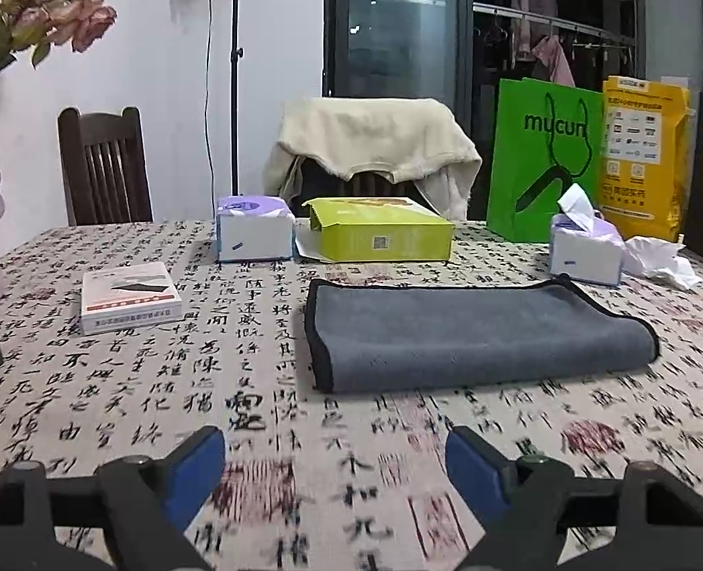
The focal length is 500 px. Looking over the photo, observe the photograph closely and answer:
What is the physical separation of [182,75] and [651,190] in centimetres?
168.3

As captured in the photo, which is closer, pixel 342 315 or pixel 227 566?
pixel 227 566

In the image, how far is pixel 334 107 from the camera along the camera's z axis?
1.535 meters

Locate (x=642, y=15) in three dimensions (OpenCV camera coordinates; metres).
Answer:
(1.590, -1.490, 2.110)

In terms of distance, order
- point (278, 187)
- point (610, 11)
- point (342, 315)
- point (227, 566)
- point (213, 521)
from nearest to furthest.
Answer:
point (227, 566) → point (213, 521) → point (342, 315) → point (278, 187) → point (610, 11)

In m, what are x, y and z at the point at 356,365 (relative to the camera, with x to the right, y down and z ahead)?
(0.004, 0.054, 0.339)

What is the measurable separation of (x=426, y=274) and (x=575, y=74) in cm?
315.3

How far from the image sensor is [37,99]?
75.6cm

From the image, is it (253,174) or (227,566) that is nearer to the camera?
(227,566)

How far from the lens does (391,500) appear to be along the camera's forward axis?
0.799 ft

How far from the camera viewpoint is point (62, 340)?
15.64 inches

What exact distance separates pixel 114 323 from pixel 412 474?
0.997 feet

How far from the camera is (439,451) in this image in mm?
282

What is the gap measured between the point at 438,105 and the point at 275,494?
5.094 feet

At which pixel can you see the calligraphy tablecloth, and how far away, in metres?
(125, 402), 0.314 metres

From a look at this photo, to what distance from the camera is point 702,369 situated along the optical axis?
14.94 inches

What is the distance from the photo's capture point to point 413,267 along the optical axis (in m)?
0.632

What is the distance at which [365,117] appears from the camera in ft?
5.077
